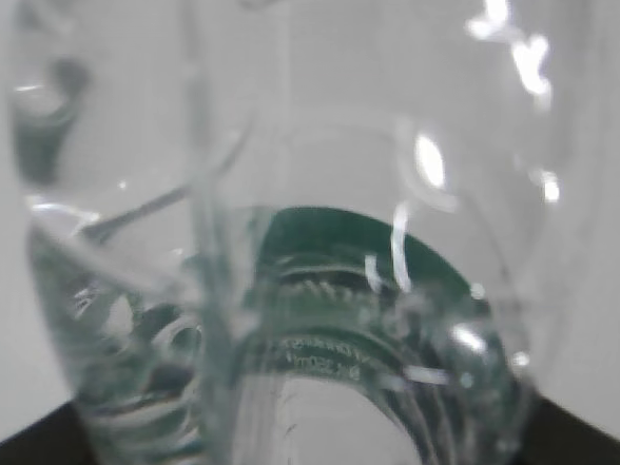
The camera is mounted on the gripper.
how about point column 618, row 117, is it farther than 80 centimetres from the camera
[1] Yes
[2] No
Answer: 2
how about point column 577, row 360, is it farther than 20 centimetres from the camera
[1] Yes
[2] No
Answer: 1
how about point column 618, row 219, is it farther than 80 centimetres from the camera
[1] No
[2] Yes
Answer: 1
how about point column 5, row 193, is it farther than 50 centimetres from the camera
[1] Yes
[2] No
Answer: 2
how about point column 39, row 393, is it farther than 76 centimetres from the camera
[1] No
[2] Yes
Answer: 1
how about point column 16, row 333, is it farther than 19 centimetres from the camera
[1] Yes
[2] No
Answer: 1
